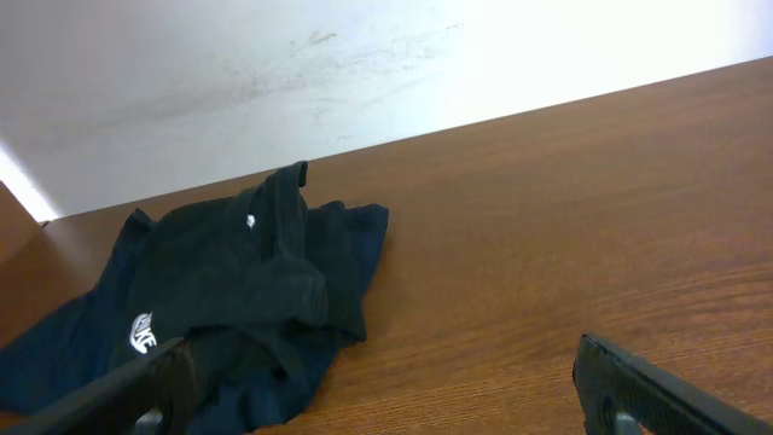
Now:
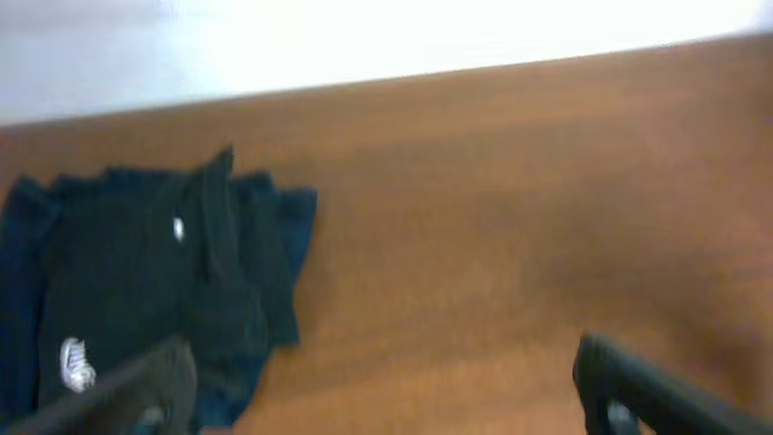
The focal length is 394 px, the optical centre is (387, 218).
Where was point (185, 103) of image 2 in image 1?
[274, 169]
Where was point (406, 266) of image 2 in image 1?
[483, 267]
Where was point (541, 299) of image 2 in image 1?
[657, 286]
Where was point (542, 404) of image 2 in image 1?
hidden
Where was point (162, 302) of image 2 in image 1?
[227, 275]
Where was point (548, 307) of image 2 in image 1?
[669, 294]
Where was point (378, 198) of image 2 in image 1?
[449, 214]
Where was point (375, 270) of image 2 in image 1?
[449, 273]
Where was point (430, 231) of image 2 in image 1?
[508, 235]
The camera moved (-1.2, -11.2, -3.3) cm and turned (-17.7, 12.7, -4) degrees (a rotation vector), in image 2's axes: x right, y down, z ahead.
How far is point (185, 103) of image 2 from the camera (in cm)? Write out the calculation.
Match in image 1: (274, 169)
Lens distortion: small
Corrected for the turn = (274, 169) rotated by (17.7, -12.7, 4) degrees = (162, 10)
Parallax in y = 10 - 103 = -93 px
Pixels from centre = 10 - 218 = -208 px
Depth = (focal length * move down - pixels from centre * move ahead) / parallax = (394 * (-11.2) - (-208) * (-3.3)) / (-93) = (-4412.8 - 686.4) / (-93) = -5099.2 / (-93) = 54.8 cm
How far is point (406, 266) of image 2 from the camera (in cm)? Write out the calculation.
Match in image 1: (483, 267)
Lens distortion: small
Corrected for the turn = (483, 267) rotated by (17.7, -12.7, 4) degrees = (394, 148)
Parallax in y = 148 - 266 = -118 px
Pixels from centre = 148 - 218 = -70 px
Depth = (focal length * move down - pixels from centre * move ahead) / parallax = (394 * (-11.2) - (-70) * (-3.3)) / (-118) = (-4412.8 - 231) / (-118) = -4643.8 / (-118) = 39.4 cm
